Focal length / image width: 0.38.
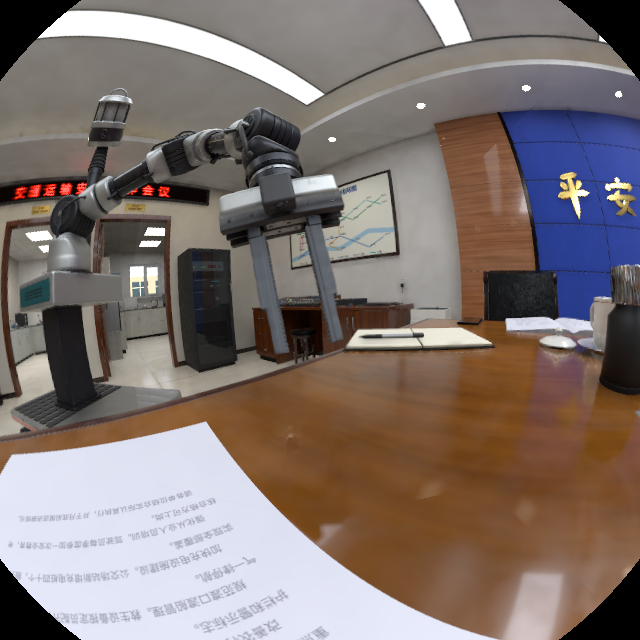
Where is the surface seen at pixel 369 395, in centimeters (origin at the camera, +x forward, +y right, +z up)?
(24.0, 5.2, -7.9)

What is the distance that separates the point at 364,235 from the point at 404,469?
2904 mm

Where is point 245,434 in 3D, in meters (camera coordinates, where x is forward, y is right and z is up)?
(0.171, -0.060, -0.092)

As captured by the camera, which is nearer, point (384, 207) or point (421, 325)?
point (421, 325)

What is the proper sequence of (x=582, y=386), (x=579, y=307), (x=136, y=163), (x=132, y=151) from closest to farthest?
(x=582, y=386), (x=579, y=307), (x=132, y=151), (x=136, y=163)

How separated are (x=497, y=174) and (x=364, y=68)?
5.210ft

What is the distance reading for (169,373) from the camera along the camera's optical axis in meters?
2.704

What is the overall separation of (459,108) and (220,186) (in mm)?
3501

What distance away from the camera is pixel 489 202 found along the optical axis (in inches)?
65.40

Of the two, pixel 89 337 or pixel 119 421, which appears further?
pixel 89 337

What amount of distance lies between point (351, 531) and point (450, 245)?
258.2 cm

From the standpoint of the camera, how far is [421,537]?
0.227 feet

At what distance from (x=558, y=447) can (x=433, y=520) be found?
0.113 m

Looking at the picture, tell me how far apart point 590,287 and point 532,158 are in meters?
1.283

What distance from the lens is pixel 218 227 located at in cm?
340.3

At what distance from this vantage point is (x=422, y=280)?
238.9 centimetres

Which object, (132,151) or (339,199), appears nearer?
(339,199)

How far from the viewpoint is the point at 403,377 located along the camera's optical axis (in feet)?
0.929

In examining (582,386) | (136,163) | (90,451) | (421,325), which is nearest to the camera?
(90,451)

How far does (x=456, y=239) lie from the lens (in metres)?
2.075

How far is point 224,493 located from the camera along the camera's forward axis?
0.104 meters

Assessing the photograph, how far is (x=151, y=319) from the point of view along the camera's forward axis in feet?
19.565

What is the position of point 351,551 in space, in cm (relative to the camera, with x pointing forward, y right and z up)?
(6.8, 1.3, -9.9)
